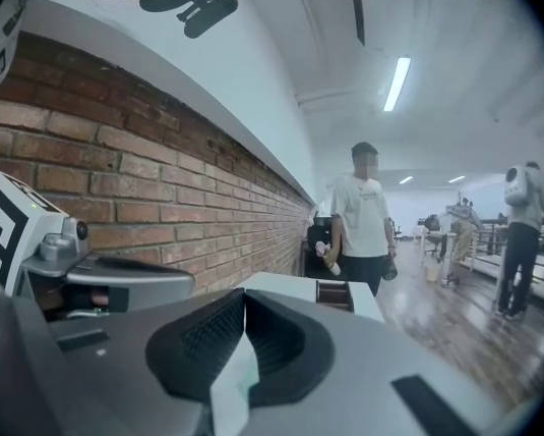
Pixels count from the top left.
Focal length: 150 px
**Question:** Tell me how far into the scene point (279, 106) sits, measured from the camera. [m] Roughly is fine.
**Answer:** 0.98 m from the camera.

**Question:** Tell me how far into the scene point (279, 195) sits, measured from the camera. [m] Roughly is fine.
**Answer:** 1.30 m from the camera.

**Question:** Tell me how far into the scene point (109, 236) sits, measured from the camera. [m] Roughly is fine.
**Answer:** 0.22 m from the camera.

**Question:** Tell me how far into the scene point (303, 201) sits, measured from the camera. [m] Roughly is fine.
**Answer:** 2.39 m from the camera.

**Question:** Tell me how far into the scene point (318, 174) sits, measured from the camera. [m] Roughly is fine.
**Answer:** 3.40 m from the camera.

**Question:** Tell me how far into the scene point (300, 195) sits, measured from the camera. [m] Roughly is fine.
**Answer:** 2.22 m from the camera.

